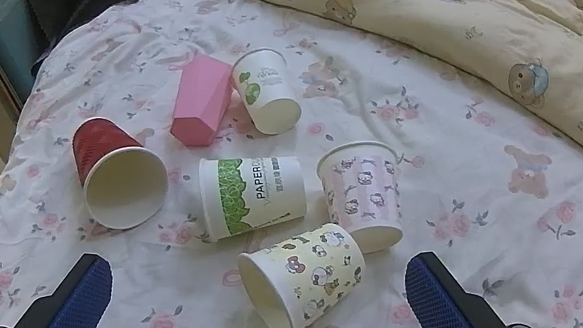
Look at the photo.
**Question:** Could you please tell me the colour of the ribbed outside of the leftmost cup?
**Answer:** The ribbed outside of that cup is red.

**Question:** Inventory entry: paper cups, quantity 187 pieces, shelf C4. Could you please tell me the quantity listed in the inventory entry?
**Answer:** 187 pieces

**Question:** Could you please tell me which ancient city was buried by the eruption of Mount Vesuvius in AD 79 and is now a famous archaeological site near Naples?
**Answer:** That city was Pompeii.

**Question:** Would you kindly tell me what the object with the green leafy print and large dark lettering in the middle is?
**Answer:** It is a paper cup lying on its side.

**Question:** I need to know which is nearer the camera, the yellow cartoon cup at (304, 287) or the pink kitty cup at (362, 195). Format: JSON
**Answer:** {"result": "yellow cartoon cup"}

**Question:** Does the pink kitty cup at (362, 195) measure less than 9 cm from side to side? Format: JSON
**Answer:** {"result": true}

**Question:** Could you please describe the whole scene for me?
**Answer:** Several patterned cups and a pink faceted object are scattered on a white sheet printed with flowers and bears. A cream-coloured cover with bear pictures lies at the top right. Two dark gripper fingers show at the lower edges of the photo.

